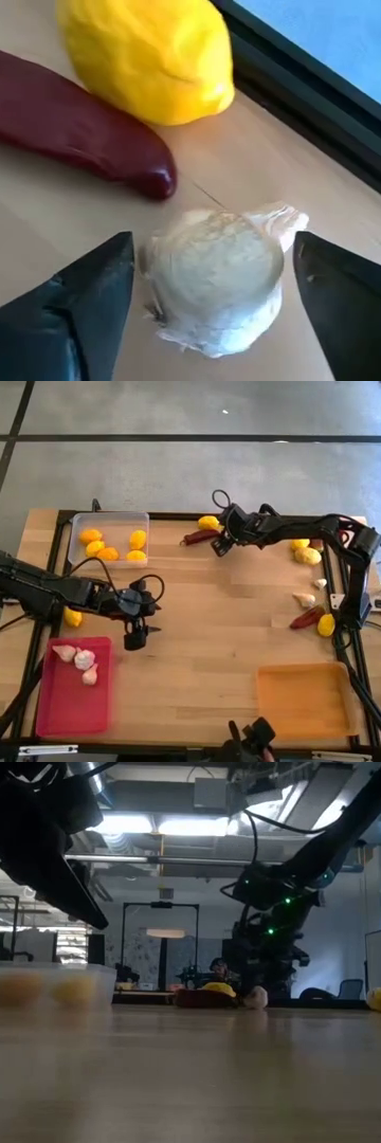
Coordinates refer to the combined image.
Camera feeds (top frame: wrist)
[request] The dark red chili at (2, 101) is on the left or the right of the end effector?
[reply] Confirmed: left.
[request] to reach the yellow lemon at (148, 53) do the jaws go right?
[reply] no
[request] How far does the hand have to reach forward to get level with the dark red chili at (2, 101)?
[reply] 1.8 cm from the fingertips.
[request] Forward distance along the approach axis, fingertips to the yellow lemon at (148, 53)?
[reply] About 1.7 cm along the axis.
